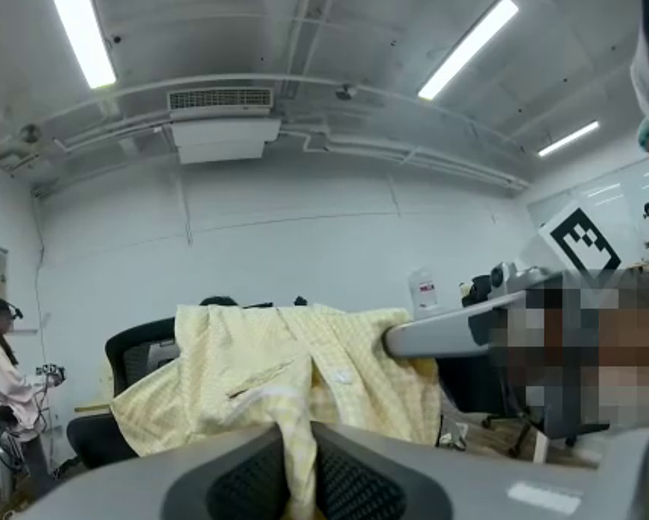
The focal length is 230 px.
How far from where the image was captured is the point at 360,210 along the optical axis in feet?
9.706

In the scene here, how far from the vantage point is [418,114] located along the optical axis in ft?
10.641

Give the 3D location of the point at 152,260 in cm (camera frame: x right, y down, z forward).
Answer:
(-171.1, -5.7, 196.1)

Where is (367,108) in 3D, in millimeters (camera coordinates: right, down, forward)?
(556, -1918, 2755)

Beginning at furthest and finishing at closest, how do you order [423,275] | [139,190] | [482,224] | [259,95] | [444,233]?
[482,224]
[444,233]
[423,275]
[139,190]
[259,95]

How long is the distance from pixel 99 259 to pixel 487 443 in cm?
374.0

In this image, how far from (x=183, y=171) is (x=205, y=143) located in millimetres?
525

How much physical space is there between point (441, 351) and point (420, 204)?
363.8 centimetres

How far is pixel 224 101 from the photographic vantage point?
1.745 m

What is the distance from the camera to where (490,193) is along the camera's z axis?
435.1cm

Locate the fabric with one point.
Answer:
(298,376)

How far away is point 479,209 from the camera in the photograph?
158.06 inches

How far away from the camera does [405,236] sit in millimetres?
3104

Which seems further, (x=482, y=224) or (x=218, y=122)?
(x=482, y=224)

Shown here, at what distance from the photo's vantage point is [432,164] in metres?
3.183

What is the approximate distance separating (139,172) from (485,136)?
217.52 inches

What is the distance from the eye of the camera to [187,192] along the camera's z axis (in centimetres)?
227.1

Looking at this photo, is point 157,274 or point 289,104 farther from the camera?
point 289,104
